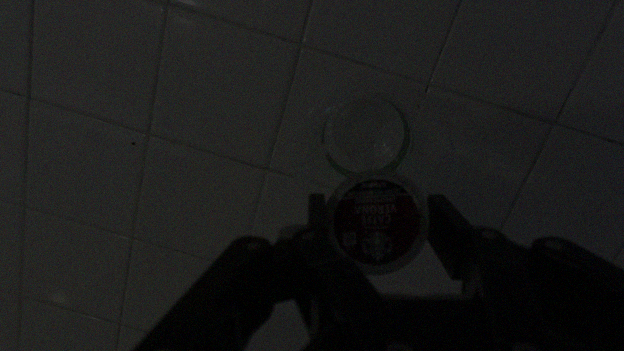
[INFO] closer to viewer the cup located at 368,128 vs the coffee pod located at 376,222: coffee pod
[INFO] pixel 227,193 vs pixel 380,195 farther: pixel 227,193
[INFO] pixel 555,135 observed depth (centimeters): 31
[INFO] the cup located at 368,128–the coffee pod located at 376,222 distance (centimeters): 16
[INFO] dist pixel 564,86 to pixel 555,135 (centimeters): 4
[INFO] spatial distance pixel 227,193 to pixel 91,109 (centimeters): 14
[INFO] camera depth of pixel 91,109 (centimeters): 33
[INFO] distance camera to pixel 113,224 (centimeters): 36
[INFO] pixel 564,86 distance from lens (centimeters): 30
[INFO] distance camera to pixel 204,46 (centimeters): 30
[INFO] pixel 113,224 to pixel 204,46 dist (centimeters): 20
